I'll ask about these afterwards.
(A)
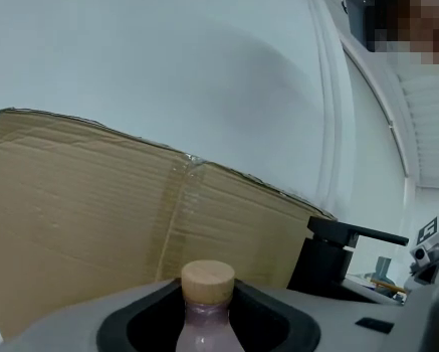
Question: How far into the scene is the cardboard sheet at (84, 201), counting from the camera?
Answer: ~0.128 m

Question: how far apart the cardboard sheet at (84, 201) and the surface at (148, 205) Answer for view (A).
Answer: ~0.073 m

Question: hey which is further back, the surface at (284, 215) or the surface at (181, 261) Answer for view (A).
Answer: The surface at (284, 215)

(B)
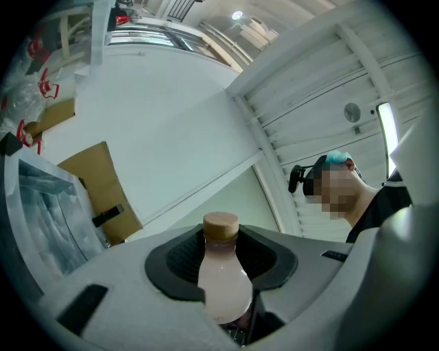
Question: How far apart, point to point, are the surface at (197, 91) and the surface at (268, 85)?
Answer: ~1.112 m

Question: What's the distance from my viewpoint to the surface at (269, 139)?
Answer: ~1.652 m

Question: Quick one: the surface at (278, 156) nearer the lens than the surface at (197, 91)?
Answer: No

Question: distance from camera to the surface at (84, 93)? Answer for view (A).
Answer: ~0.154 m

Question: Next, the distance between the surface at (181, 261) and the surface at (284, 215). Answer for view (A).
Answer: ~0.163 m

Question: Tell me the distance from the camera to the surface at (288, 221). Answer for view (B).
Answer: ~1.629 m

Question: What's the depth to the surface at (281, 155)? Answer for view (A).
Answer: ~0.275 m

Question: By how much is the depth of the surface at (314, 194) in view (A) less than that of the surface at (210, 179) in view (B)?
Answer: 0.617 m

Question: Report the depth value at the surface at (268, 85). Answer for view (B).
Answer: ~1.256 m

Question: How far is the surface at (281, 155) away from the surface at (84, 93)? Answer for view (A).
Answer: ~0.325 m

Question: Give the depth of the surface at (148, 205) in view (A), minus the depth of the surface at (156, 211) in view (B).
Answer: -0.439 m

